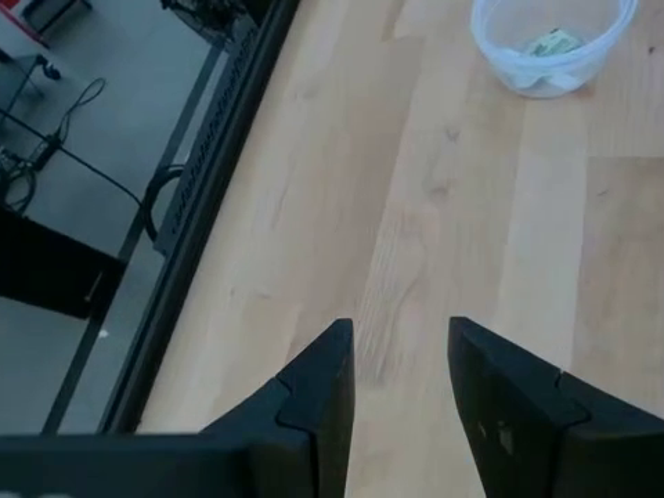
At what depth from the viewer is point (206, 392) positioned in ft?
1.137

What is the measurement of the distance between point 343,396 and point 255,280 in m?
0.296

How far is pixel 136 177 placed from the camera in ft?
6.218

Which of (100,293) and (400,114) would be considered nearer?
(400,114)

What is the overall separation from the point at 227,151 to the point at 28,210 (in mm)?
2131

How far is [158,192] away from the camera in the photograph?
1414mm

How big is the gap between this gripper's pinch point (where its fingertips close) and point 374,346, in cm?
20.7

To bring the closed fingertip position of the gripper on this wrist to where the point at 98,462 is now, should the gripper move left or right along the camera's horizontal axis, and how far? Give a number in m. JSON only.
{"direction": "left", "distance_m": 0.035}

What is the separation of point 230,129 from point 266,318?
0.193 m

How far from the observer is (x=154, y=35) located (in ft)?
7.577

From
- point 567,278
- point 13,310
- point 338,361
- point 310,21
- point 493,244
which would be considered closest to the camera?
point 338,361

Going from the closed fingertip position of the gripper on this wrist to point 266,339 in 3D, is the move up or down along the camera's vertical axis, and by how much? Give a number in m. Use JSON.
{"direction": "down", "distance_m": 0.049}

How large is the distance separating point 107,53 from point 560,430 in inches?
112.40

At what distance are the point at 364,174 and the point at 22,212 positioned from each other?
2.272m

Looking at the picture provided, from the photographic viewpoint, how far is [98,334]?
161.3cm

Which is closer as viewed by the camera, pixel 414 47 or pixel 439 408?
pixel 439 408

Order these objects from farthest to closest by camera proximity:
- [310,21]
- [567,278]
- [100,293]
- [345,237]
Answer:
[100,293], [310,21], [345,237], [567,278]

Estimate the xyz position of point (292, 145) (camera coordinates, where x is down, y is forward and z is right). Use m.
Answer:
(-0.094, 0.414, -0.035)

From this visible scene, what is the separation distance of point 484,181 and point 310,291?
6.08 inches

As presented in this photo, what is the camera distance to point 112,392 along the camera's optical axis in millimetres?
362

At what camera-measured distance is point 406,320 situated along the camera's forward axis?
30.8cm

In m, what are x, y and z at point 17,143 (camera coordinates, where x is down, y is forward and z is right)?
(-0.540, 2.365, -1.605)

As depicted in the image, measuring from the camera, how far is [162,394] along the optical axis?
14.25 inches

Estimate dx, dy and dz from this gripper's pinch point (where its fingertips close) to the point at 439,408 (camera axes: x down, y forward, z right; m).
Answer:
(0.080, 0.168, 0.051)

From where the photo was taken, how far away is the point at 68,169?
212.0 cm

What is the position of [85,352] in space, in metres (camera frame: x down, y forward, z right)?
(0.362, 1.604, -0.863)
